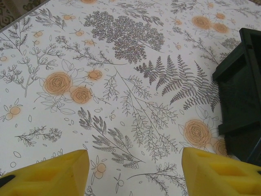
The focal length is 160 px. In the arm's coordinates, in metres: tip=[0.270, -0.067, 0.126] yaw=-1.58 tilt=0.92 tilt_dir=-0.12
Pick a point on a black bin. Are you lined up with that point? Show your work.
Black bin: at (244, 102)
Where the gripper would land if it went straight down: (120, 166)
Offset right in the image ≈ 0.151 m
Offset up in the image ≈ 0.072 m
Image right, in the arm's axes = (cos(yaw), sin(yaw)) = (cos(-1.58), sin(-1.58)) = (-0.009, -1.000)
Image up, in the arm's axes = (-sin(yaw), cos(yaw)) = (1.000, -0.009)
Move = offset right · image right + offset up · image up = 0.151 · (-0.009, -1.000) + 0.072 · (1.000, -0.009) = (0.071, -0.152) m
Goal = tip + move = (0.270, -0.067) + (0.071, -0.152) = (0.341, -0.219) m
Distance to move = √(0.071² + (-0.152)²) = 0.168 m
Lined up (within 0.02 m)? 0.168 ≥ 0.02, so no
